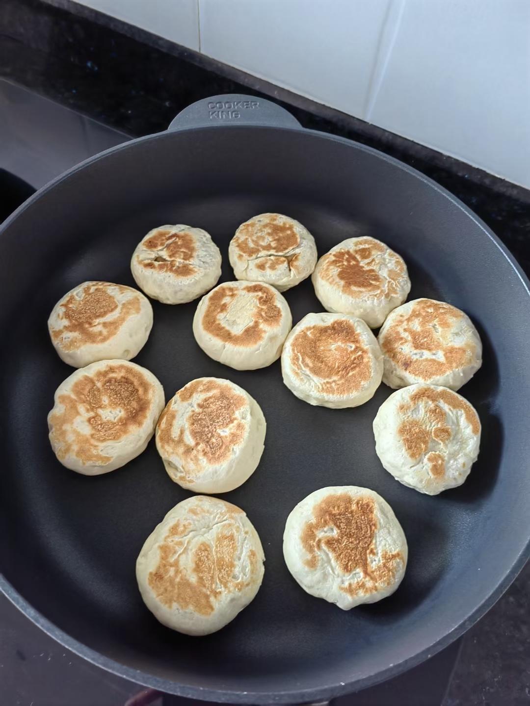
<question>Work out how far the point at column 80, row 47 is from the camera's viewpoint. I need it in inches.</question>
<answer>roughly 26.4 inches</answer>
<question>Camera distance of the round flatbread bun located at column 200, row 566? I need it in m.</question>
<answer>roughly 0.499 metres</answer>
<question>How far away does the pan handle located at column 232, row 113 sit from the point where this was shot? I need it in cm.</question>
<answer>roughly 59.0 centimetres</answer>
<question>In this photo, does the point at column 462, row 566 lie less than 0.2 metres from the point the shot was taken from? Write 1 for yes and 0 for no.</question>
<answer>0</answer>
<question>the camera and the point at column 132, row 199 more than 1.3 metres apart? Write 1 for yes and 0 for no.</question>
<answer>0</answer>
